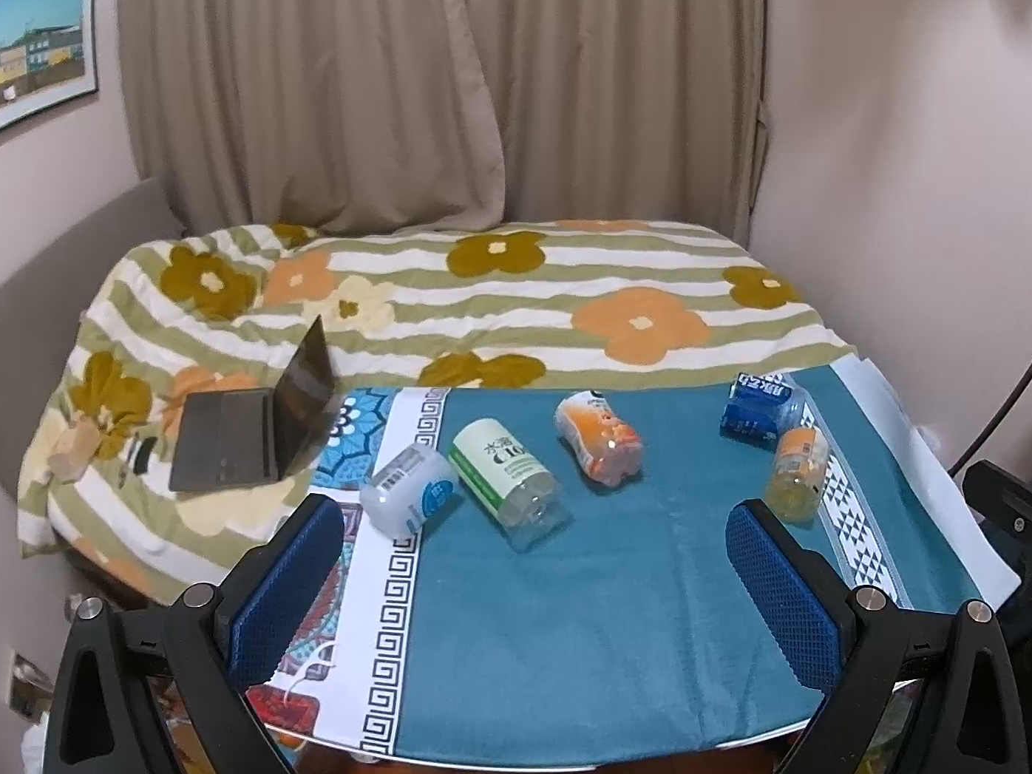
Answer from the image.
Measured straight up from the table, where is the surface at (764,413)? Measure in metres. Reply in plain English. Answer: The surface at (764,413) is 0.05 m above the table.
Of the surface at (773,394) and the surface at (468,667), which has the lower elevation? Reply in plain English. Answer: Of the surface at (773,394) and the surface at (468,667), the surface at (468,667) is lower.
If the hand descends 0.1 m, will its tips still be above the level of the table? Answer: Yes.
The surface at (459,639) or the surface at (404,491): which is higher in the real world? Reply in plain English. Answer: Of the surface at (459,639) and the surface at (404,491), the surface at (404,491) is higher.
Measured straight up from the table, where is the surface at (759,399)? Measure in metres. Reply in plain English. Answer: Measured up from the table, the surface at (759,399) is at 0.06 m.
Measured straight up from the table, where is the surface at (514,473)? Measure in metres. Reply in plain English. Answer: Relative to the table, the height of the surface at (514,473) is 0.06 m.
